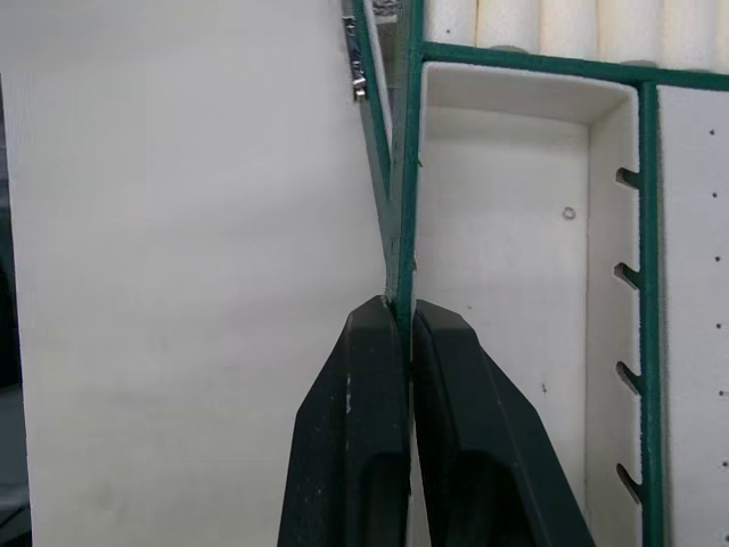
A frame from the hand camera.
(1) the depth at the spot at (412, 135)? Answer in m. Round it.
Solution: around 0.09 metres
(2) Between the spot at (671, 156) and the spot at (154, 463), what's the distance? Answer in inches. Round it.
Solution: around 9 inches
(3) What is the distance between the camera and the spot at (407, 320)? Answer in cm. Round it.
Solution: around 9 centimetres
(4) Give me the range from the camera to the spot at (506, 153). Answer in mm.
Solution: around 117 millimetres
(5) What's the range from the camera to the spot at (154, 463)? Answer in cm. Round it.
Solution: around 21 centimetres
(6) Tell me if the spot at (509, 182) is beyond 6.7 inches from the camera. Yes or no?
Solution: no
